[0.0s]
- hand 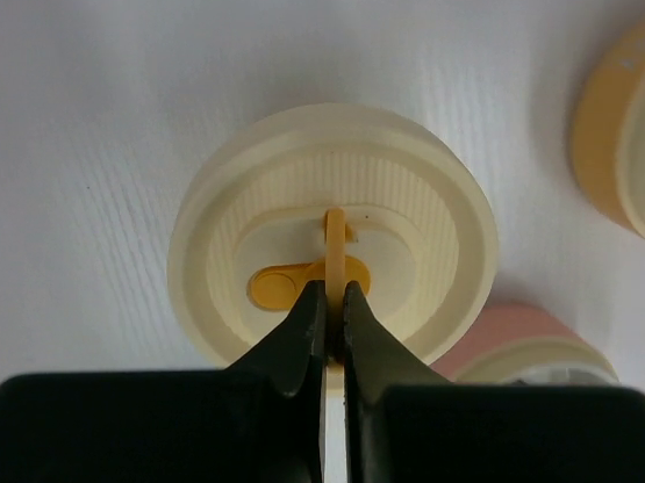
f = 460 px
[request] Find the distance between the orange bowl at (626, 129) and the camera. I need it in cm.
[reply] 17.9 centimeters.
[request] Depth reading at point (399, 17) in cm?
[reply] 18.8 centimeters.
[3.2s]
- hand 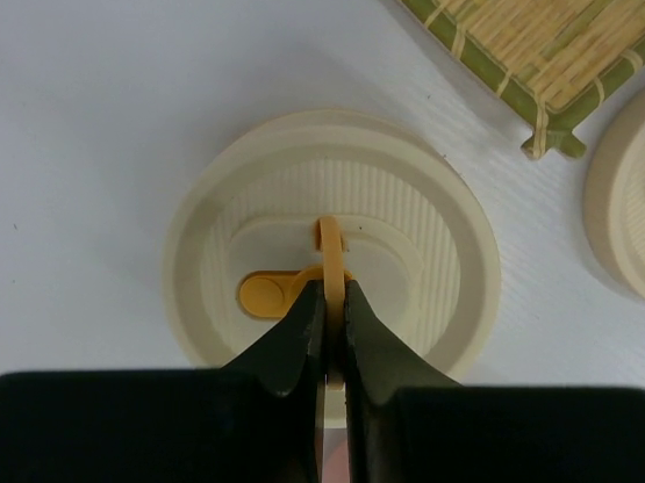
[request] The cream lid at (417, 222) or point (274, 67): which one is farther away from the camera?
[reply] Point (274, 67).
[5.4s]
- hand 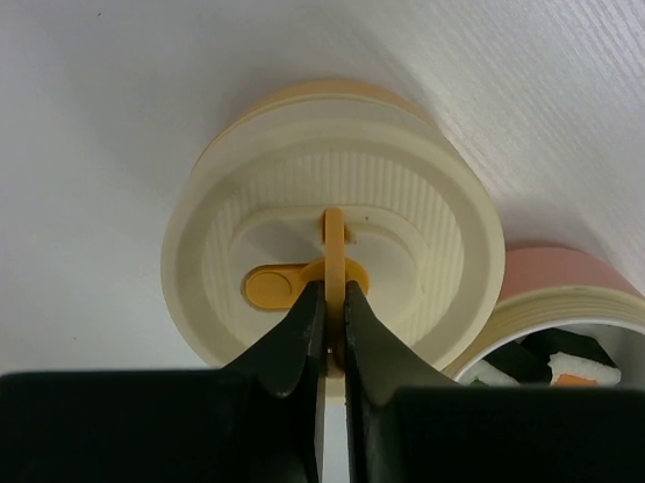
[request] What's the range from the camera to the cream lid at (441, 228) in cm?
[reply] 14.6 centimeters.
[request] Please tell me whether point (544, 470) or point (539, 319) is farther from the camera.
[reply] Point (539, 319).
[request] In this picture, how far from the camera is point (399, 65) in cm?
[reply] 17.8 centimeters.
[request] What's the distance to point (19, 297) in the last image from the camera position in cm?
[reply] 24.6 centimeters.
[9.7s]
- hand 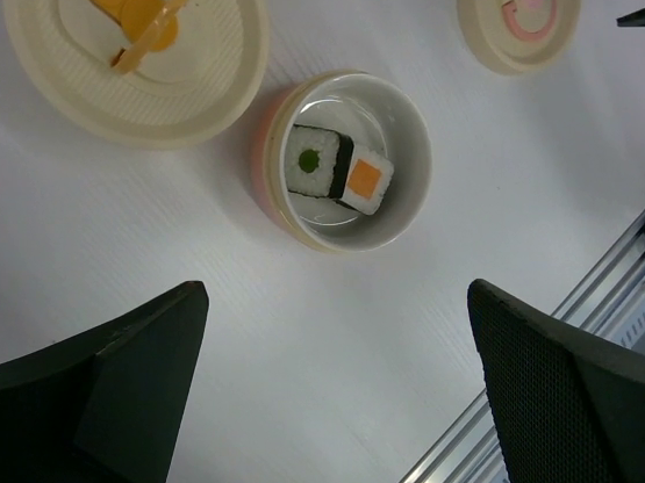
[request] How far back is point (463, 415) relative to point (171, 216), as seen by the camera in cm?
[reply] 14.3 centimeters.
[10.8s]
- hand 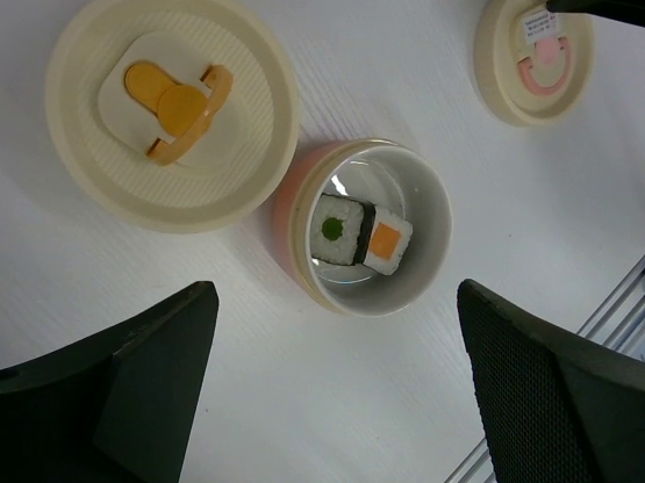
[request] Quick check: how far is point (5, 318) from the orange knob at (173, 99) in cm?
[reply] 16.0 centimeters.
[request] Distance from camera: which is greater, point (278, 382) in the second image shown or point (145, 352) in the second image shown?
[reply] Point (145, 352) in the second image shown.
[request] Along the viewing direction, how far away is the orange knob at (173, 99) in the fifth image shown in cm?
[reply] 20.4 centimeters.
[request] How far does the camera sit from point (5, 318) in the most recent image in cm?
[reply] 25.3 centimeters.
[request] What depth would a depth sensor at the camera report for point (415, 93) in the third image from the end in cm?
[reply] 18.3 centimeters.
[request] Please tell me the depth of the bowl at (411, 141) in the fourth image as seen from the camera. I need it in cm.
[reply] 30.2 centimeters.
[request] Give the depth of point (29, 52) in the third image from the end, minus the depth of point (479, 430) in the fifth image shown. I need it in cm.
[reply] -25.6 centimeters.
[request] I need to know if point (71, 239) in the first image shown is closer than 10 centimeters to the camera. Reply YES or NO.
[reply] NO.
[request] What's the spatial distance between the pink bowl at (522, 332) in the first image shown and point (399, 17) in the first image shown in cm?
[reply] 16.1 centimeters.
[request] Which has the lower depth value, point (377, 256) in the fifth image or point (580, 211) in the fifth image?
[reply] Point (377, 256) in the fifth image.
